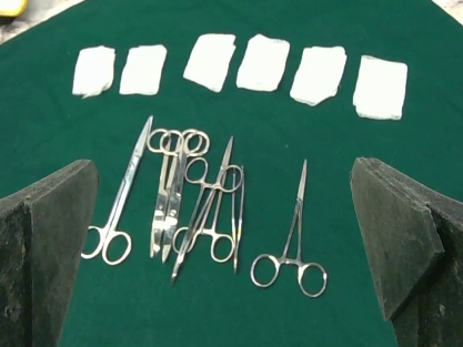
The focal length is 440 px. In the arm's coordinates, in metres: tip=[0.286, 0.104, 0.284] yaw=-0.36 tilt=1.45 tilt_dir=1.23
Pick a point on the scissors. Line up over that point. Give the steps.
Scissors: at (283, 261)
Spot straight below the gripper: (286, 299)
Offset right in the picture ≈ 0.000 m
Offset up in the picture ≈ 0.032 m
Picture right, in the arm's axes = (cos(yaw), sin(yaw)) = (cos(-0.36), sin(-0.36)) = (0.936, -0.352)
Picture up, in the arm's axes = (-sin(yaw), cos(yaw)) = (0.352, 0.936)
Move = offset right × picture right + offset up × picture up = 0.000 × (0.936, -0.352) + 0.032 × (0.352, 0.936) = (0.011, 0.030) m
Goal = tip + move = (0.286, 0.104) + (0.011, 0.030) = (0.297, 0.134) m
Distance to move = √(0.011² + 0.030²) = 0.032 m
Lined up to begin with (within 0.02 m)? 0.032 ≥ 0.02, so no
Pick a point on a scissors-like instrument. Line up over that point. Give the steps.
Scissors-like instrument: at (168, 203)
Spot straight below the gripper: (286, 299)
Offset right in the picture ≈ -0.110 m
Offset up in the picture ≈ 0.093 m
Picture right, in the arm's axes = (cos(yaw), sin(yaw)) = (cos(-0.36), sin(-0.36)) = (0.936, -0.352)
Picture up, in the arm's axes = (-sin(yaw), cos(yaw)) = (0.352, 0.936)
Move = offset right × picture right + offset up × picture up = -0.110 × (0.936, -0.352) + 0.093 × (0.352, 0.936) = (-0.070, 0.126) m
Goal = tip + move = (0.286, 0.104) + (-0.070, 0.126) = (0.216, 0.230) m
Distance to move = √((-0.070)² + 0.126²) = 0.144 m
Lined up to begin with (within 0.02 m)? 0.144 ≥ 0.02, so no
